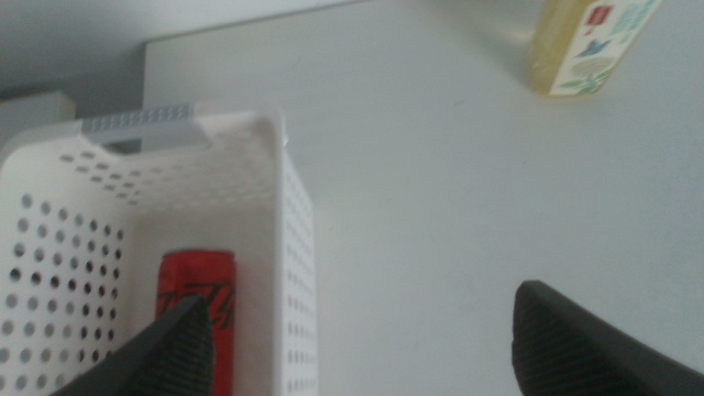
distance from camera to the spot at pixel (208,177)	363 mm
lens-to-spot at pixel (381,245) distance	391 mm
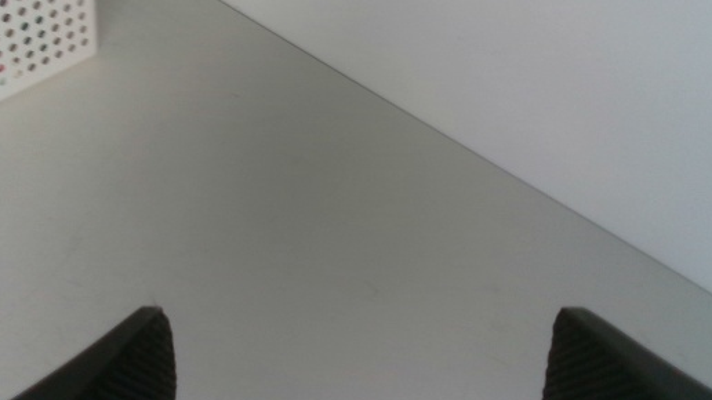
distance from camera to the spot at pixel (157,4)	766 mm
lens-to-spot at pixel (703,47) distance	468 mm
